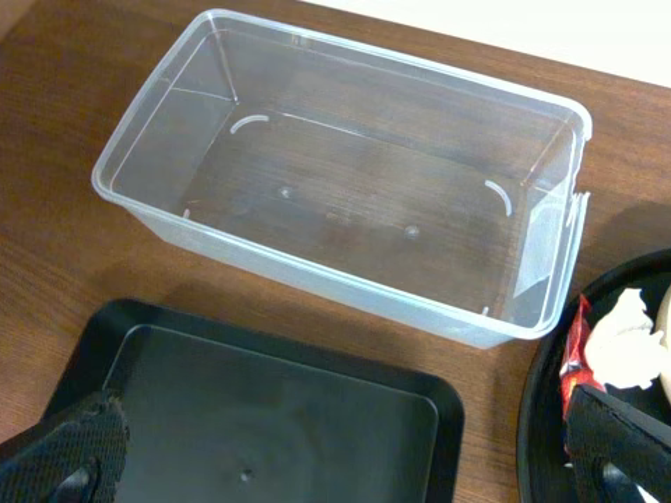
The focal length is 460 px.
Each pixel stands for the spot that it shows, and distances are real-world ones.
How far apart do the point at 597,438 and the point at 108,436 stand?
0.094 metres

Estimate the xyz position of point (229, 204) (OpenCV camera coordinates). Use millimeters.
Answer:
(-94, -42, 409)

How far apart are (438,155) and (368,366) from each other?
20.9cm

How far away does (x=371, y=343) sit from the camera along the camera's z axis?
355 mm

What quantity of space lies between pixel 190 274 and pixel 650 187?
16.56 inches

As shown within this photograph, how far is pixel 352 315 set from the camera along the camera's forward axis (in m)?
0.365

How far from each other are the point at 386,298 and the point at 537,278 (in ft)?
0.357

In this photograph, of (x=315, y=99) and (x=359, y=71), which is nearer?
(x=359, y=71)

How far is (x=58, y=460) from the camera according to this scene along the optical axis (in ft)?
0.247

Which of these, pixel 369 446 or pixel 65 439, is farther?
pixel 369 446

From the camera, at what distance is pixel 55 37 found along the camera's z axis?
50.0cm

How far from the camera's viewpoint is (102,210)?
0.409 metres

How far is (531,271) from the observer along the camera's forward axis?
0.323m

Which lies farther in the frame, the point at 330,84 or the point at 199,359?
the point at 330,84

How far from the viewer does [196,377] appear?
345mm

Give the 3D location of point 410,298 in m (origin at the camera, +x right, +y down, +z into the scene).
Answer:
(0.045, 0.028, 0.269)

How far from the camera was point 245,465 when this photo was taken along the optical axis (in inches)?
12.60

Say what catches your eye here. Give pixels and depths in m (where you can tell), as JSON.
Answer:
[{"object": "shallow black rectangular tray", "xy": [280, 421], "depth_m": 0.331}, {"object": "clear tub", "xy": [336, 183]}]
